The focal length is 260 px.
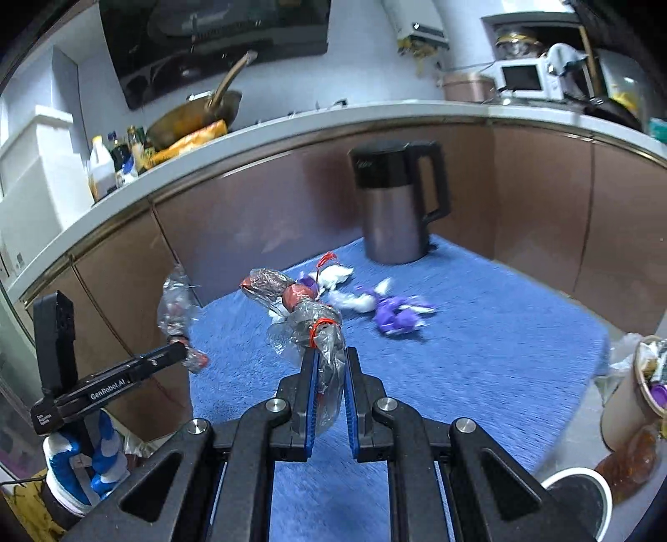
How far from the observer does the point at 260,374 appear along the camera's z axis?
35.9cm

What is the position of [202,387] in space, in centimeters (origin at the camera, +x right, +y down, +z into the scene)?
(-20.3, 15.7, 35.6)

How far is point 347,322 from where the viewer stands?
412 millimetres

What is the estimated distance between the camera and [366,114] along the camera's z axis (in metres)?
0.530

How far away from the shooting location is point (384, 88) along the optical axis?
3.388ft

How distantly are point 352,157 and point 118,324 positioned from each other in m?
0.670

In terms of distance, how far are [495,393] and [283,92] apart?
1.243 metres

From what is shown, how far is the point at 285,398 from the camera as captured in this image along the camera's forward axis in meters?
0.085

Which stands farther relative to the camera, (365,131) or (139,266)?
(365,131)

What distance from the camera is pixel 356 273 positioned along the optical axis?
1.731 ft

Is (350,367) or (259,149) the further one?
(259,149)

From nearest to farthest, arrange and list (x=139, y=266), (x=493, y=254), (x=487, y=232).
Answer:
(x=139, y=266)
(x=487, y=232)
(x=493, y=254)

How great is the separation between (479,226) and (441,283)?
68.3 centimetres

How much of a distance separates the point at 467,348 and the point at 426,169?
370 millimetres

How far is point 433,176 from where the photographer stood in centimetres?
41.1

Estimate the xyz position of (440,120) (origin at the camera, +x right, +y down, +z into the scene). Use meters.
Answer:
(0.358, -0.541, 0.632)

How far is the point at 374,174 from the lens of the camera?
441mm

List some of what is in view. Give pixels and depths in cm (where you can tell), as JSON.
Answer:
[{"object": "dark electric kettle", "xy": [400, 209], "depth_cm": 46.2}, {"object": "white-rimmed cup", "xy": [577, 500]}]
